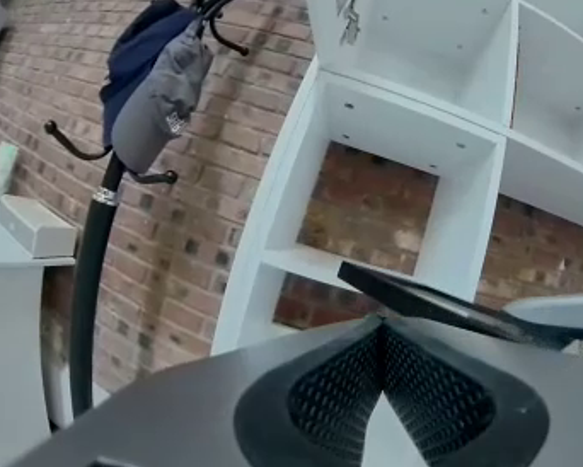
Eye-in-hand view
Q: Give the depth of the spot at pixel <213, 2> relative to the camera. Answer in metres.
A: It's 0.431 metres away.
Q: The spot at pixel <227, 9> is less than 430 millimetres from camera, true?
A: No
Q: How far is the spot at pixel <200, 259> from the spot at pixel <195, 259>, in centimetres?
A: Roughly 1.5 centimetres.
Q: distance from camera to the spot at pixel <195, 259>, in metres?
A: It's 0.701 metres away.
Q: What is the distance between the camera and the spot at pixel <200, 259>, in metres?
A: 0.698 metres.
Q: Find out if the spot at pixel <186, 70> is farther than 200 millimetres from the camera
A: Yes
